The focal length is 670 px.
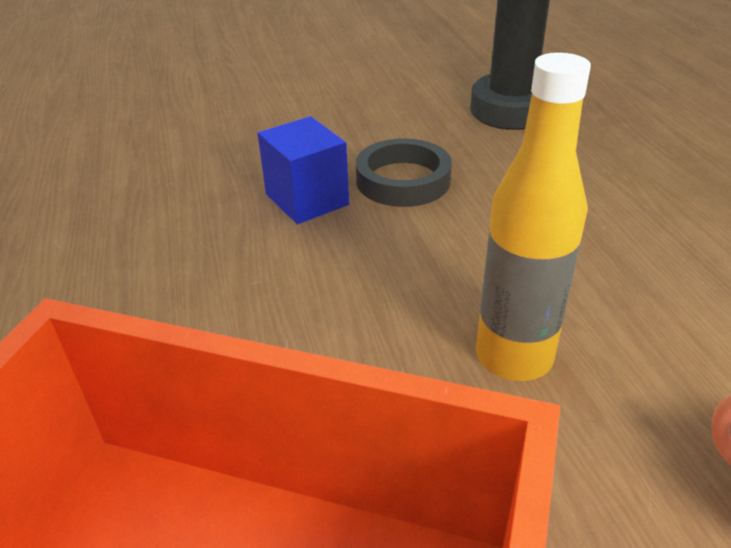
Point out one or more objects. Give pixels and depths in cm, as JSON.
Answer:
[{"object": "box", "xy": [304, 169], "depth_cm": 63.2}, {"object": "bottle", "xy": [535, 229], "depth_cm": 41.4}]

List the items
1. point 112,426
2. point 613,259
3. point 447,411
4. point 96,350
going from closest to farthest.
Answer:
1. point 447,411
2. point 96,350
3. point 112,426
4. point 613,259

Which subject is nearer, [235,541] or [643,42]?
[235,541]

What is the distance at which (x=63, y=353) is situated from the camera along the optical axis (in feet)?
1.330

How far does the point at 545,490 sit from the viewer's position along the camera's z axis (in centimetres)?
29.4

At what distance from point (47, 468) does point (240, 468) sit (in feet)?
0.379

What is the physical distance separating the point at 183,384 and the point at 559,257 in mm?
244

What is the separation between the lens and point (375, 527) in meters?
0.408

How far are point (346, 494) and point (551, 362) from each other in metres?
0.189

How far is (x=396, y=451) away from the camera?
1.212ft

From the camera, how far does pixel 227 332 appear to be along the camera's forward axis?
1.797 ft

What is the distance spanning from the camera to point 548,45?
3.326ft

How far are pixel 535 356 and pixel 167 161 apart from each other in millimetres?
488

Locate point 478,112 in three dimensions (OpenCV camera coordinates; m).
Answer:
(0.137, -0.196, 0.816)

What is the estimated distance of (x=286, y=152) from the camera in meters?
0.628

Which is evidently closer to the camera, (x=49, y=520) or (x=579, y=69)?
(x=579, y=69)

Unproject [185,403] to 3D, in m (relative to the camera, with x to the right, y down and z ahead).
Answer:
(-0.107, 0.077, 0.402)

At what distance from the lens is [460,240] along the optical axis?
2.091ft
